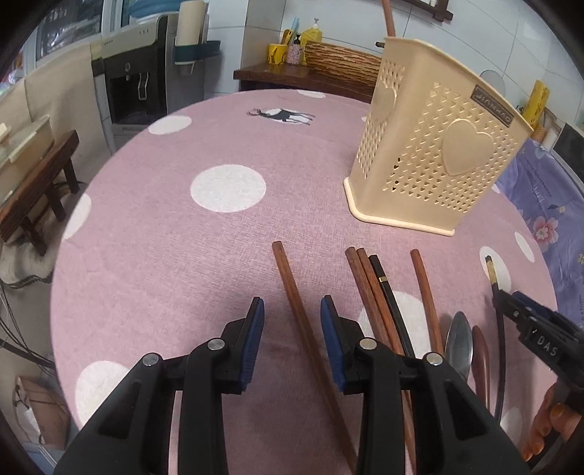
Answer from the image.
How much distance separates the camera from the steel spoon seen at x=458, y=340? ~0.116 metres
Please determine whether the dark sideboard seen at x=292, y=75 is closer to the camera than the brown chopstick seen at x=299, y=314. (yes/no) no
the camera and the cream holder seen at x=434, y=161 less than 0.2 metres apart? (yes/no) yes
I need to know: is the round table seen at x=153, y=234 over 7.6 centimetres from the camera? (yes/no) yes
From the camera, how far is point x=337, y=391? ~0.107 metres
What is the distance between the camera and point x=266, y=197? ~0.194 metres
